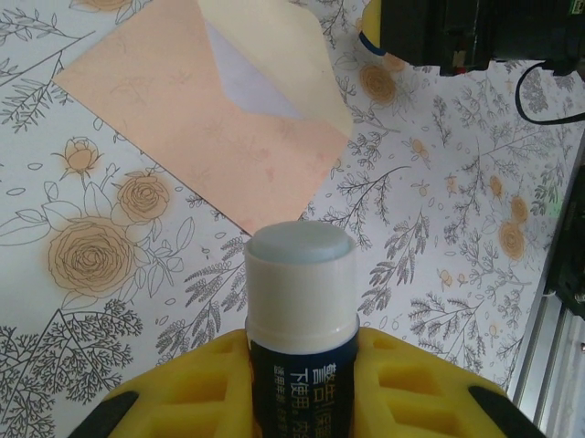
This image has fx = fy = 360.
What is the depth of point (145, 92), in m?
0.215
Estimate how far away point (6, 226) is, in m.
0.170
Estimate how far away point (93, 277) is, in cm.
18.2
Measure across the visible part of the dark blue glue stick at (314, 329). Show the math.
True span ≈ 2.2 cm
Edge pixels: (247, 330), (357, 329)
Span in the image = √((357 - 247)² + (330 - 329)²) = 110 px
